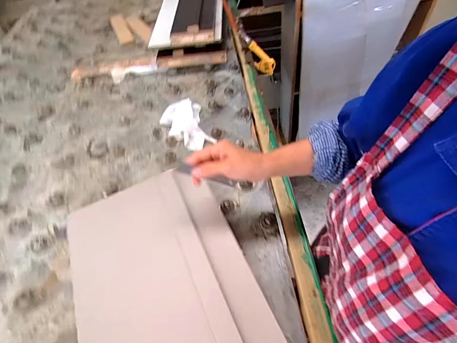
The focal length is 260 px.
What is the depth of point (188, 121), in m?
0.642
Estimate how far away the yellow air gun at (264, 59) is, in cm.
91.4
